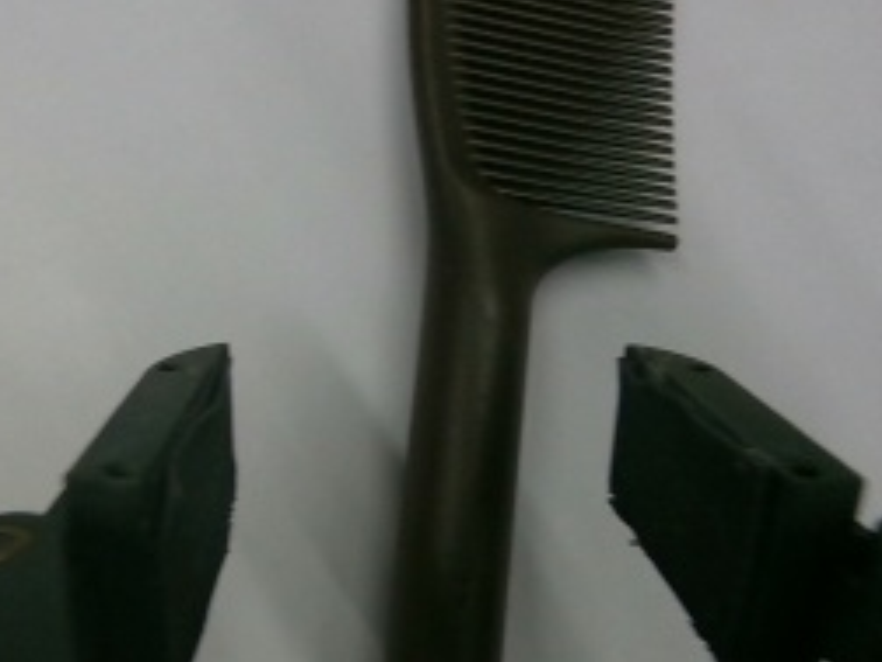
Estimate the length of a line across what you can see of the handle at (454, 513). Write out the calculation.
Actual span ≈ 1.7 cm
Opposite edges: (403, 509), (507, 519)
Span in pixels = √((507 - 403)² + (519 - 509)²) = 104 px
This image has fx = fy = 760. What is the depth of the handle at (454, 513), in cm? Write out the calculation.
Depth = focal length × actual span / span in pixels = 760 × 1.7 / 104 = 12.4 cm
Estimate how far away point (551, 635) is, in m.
0.133
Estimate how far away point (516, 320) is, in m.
0.126
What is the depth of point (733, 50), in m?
0.147
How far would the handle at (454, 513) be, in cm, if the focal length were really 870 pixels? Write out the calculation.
Depth = focal length × actual span / span in pixels = 870 × 1.7 / 104 = 14.2 cm
